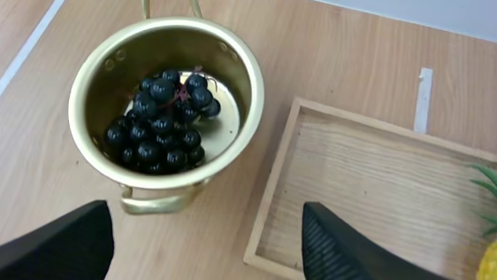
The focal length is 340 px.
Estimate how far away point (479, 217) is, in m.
0.301
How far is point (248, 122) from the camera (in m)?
0.277
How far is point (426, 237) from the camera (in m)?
0.296
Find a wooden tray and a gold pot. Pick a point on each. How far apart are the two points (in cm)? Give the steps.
Wooden tray: at (397, 182), depth ≈ 31.6 cm
Gold pot: at (149, 46), depth ≈ 33.6 cm
Gap across the image ≈ 26.8 cm
Depth gap = 33.6 − 31.6 = 2.0 cm
Distance = √(gap across the image² + depth gap²) = √(26.8² + 2.0²) = 26.9 cm
